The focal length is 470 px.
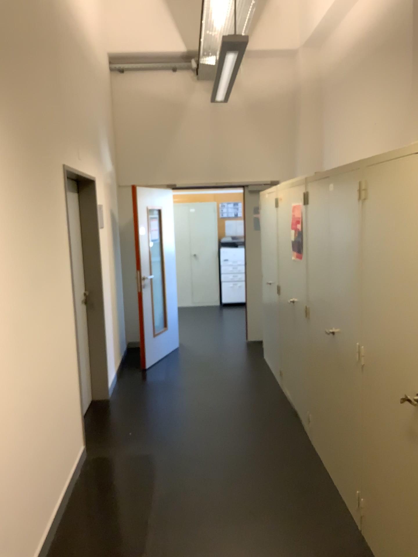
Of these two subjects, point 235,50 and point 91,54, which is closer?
point 235,50

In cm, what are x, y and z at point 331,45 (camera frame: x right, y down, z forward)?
(130, -241, 495)

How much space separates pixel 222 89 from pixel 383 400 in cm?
290

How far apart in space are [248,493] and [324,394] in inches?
30.1

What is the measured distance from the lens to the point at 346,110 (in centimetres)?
461

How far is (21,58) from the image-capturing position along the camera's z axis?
229 centimetres

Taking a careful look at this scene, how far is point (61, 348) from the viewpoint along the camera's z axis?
2.76 metres

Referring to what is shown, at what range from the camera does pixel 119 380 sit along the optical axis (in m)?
4.83

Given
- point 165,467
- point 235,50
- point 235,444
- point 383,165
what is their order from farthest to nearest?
point 235,50, point 235,444, point 165,467, point 383,165

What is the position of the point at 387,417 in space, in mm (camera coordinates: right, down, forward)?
(765, 620, 1988)

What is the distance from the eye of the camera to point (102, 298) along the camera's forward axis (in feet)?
14.9

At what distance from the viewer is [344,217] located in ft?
7.95

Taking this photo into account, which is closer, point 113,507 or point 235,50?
point 113,507

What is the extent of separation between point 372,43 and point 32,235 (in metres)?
3.20

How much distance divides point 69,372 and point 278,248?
213cm

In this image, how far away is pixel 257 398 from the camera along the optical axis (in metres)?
4.23

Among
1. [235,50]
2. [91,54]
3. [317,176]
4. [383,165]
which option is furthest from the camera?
[91,54]

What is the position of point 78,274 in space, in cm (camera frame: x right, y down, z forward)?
(-106, 1, 383)

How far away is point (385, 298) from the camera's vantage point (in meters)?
1.97

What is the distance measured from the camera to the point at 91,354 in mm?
4168

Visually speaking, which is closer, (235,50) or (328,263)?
(328,263)

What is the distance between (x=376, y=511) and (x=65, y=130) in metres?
2.85

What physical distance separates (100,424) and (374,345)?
2.50m
